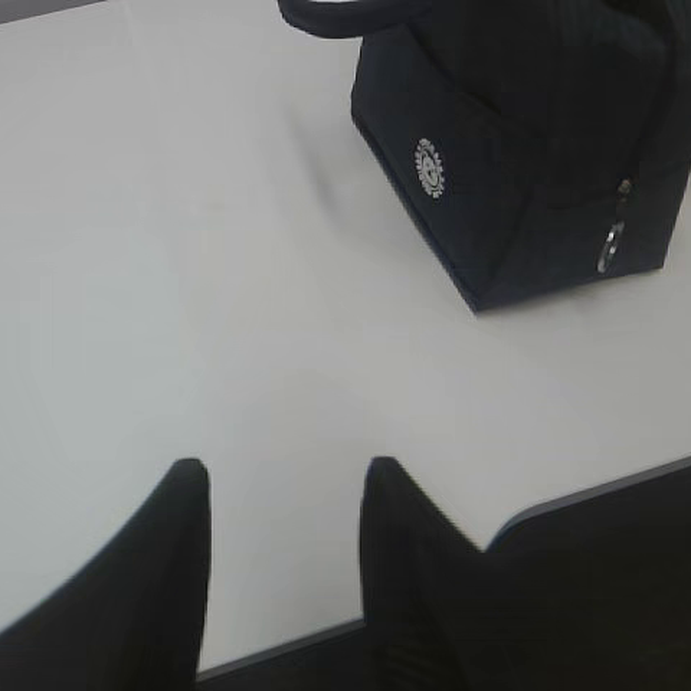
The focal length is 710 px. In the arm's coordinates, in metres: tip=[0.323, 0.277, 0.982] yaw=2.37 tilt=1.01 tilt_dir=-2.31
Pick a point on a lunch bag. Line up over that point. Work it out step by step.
Lunch bag: at (530, 137)
Going straight down, the gripper lands: below the picture
Error right in the picture ≈ 0.112 m
Error up in the picture ≈ 0.228 m
Picture right, in the arm's axes = (cos(yaw), sin(yaw)) = (cos(2.37), sin(2.37)) = (-0.717, 0.697)
Picture up, in the arm's axes = (-sin(yaw), cos(yaw)) = (-0.697, -0.717)
Move = error right × picture right + error up × picture up = 0.112 × (-0.717, 0.697) + 0.228 × (-0.697, -0.717) = (-0.239, -0.085) m
Goal = tip + move = (0.323, 0.277) + (-0.239, -0.085) = (0.084, 0.192) m
Distance to move = √((-0.239)² + (-0.085)²) = 0.254 m
Lined up before the move (within 0.02 m)? 0.254 ≥ 0.02, so no
